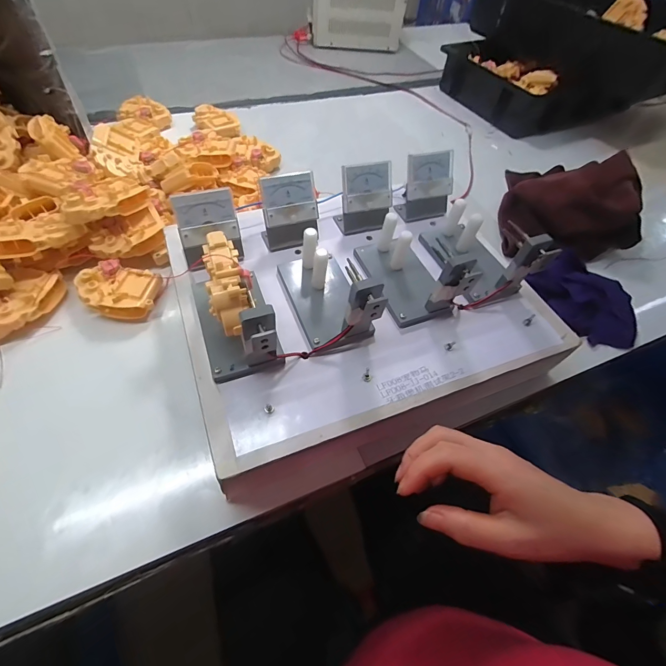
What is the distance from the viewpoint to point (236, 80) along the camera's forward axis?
84.5 centimetres

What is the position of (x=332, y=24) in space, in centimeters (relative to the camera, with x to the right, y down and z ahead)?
(-0.4, -87.5, 96.7)

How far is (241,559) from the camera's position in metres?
0.433

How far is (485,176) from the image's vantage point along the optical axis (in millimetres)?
707

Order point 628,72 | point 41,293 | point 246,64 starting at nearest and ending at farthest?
point 41,293, point 628,72, point 246,64

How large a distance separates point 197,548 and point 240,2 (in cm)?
280.5

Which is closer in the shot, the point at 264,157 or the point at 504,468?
the point at 504,468

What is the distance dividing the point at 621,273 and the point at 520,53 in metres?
0.680

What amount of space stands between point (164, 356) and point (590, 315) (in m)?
0.562

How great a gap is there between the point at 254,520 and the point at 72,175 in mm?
508

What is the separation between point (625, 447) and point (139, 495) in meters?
1.147

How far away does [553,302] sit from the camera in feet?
1.707

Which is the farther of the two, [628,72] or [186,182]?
[628,72]

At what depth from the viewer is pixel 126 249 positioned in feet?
1.448

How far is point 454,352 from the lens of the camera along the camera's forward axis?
0.379 metres

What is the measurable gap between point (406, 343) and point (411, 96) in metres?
0.790

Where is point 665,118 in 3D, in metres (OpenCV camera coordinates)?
(0.900, -0.585, 0.991)

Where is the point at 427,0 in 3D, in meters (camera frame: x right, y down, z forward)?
(0.433, -1.545, 1.605)

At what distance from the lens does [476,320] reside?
1.336 feet

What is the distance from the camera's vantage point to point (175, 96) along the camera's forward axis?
0.764 m

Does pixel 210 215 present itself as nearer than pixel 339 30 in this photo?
Yes

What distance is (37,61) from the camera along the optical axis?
45.9 centimetres

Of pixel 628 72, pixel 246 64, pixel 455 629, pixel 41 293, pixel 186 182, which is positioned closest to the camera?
pixel 455 629
